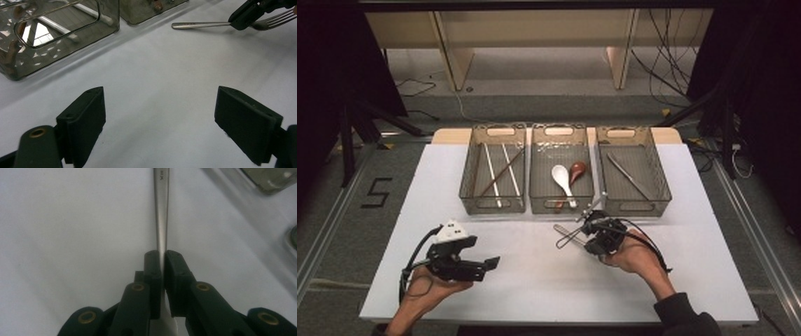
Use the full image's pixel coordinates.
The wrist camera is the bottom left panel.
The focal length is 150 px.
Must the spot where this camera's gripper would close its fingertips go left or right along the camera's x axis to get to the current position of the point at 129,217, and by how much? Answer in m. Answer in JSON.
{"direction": "left", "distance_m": 0.024}

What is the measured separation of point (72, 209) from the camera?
12.5 cm

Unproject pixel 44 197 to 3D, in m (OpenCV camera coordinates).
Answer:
(-0.087, -0.046, 0.126)

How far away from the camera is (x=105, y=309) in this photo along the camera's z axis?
12.0cm

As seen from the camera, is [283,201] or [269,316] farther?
[283,201]

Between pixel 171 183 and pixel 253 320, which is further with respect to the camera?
pixel 171 183

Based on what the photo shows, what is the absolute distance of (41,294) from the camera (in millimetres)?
122

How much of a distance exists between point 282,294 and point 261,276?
21mm

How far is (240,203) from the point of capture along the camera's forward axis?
0.401 feet

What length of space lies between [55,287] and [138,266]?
69 mm

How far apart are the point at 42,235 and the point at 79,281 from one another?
4.9cm

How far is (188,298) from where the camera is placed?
0.069 meters

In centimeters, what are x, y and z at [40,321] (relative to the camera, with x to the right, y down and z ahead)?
(-8.6, 5.6, 12.1)

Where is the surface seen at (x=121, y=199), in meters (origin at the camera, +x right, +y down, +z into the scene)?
(-0.022, -0.043, 0.125)

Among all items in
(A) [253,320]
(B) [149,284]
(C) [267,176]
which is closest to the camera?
(A) [253,320]

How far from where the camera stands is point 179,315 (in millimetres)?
76

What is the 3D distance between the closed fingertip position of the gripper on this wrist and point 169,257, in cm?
2.4

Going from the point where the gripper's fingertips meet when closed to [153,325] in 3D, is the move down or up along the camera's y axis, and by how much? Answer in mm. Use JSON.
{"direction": "down", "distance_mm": 38}

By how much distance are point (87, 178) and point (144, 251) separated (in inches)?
3.04

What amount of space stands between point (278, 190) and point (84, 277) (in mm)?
164

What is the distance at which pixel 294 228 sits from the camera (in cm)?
11.3

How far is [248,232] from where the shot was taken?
121mm

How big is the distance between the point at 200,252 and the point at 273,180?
0.071m

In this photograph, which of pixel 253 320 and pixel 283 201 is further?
pixel 283 201

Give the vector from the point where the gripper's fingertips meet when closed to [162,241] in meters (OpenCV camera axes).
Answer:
(0.002, -0.014, -0.003)

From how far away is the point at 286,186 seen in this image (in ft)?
0.357

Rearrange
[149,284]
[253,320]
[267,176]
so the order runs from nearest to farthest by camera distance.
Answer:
[253,320], [149,284], [267,176]
